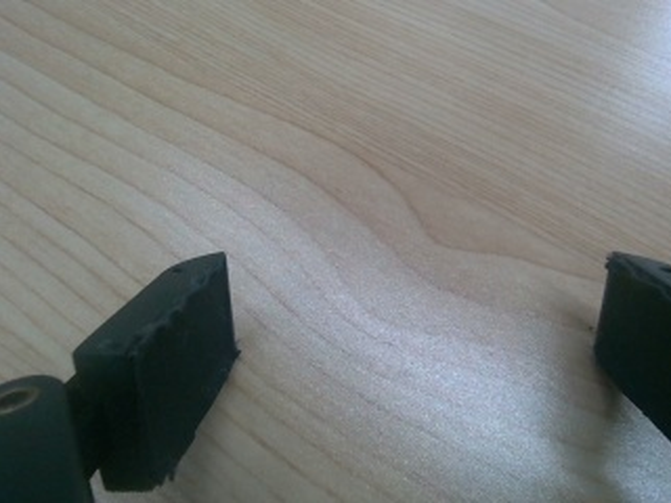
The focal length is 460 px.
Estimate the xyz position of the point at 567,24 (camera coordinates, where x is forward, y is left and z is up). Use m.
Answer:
(0.148, -0.079, 0.077)

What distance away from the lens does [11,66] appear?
156 millimetres

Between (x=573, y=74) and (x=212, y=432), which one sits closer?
(x=212, y=432)

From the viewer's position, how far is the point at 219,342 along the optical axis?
0.085 metres

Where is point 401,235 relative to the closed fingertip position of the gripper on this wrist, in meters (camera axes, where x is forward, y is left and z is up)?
(0.004, 0.002, 0.010)

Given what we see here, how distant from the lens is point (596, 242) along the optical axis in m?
0.110

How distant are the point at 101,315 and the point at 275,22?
0.111 m

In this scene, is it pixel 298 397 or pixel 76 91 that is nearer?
pixel 298 397

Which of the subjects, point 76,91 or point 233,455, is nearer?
point 233,455

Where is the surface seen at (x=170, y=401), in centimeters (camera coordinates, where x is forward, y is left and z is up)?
(7.0, 2.4, -2.2)

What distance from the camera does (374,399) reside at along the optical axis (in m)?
0.097

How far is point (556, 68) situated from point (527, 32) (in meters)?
0.018

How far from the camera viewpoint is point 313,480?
0.091 m

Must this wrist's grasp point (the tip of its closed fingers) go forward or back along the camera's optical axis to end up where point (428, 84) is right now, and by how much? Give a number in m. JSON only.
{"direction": "forward", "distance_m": 0.028}

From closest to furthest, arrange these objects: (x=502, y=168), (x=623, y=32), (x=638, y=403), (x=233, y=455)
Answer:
(x=638, y=403) < (x=233, y=455) < (x=502, y=168) < (x=623, y=32)

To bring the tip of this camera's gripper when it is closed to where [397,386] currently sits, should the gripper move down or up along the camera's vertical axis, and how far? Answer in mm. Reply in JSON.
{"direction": "down", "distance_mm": 23}

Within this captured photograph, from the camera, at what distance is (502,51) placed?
144 millimetres

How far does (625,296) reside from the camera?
2.99 inches

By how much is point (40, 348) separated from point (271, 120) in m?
0.082

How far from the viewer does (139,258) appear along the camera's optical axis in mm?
118

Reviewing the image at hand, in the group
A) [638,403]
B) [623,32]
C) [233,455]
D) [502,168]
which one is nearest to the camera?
[638,403]

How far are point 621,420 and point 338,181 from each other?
0.287 feet

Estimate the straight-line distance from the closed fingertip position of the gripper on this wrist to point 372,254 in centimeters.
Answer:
1.1

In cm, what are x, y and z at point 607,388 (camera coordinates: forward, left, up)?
(9.4, -5.9, -3.0)

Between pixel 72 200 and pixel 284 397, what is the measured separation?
0.262 ft

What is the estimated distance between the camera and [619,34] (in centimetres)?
14.3
